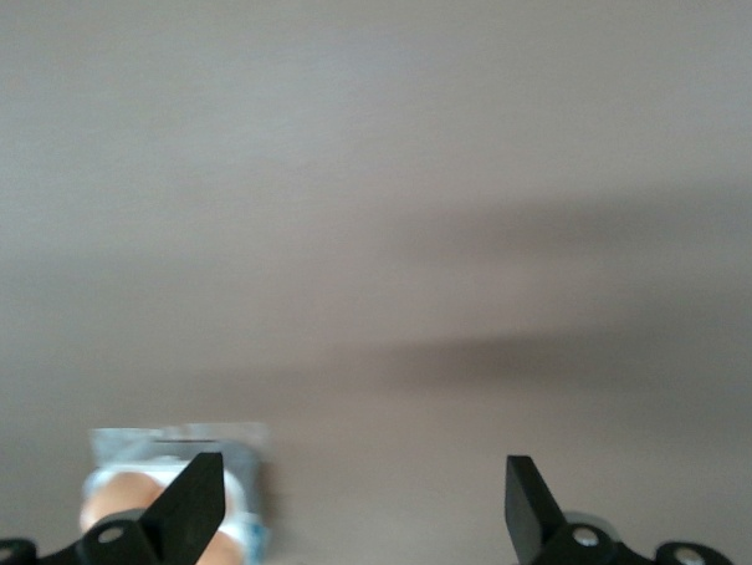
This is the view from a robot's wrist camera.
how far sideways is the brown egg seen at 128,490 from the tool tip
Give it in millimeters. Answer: Probably 159 millimeters to the left.
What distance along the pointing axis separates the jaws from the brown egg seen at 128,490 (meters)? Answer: 0.128 meters ahead.
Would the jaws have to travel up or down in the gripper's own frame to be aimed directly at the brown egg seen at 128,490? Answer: It's down.
